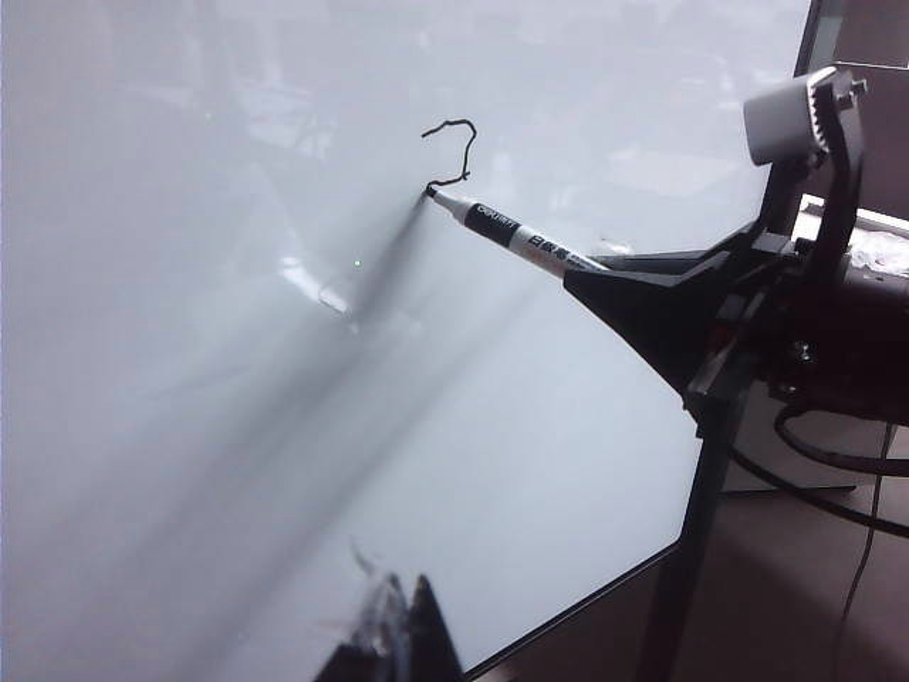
[request] Determine the left-right offset of the whiteboard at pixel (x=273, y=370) from the fingertips. Answer in inches. No need to be exact.
[reply] left: 4
[request] In order to align with the marker pen, should the arm translate left or right?
[reply] right
[request] Tell me the along-axis distance from the gripper's tips to the whiteboard. Answer in inches. No need to be exact. Just the number.
[reply] 8
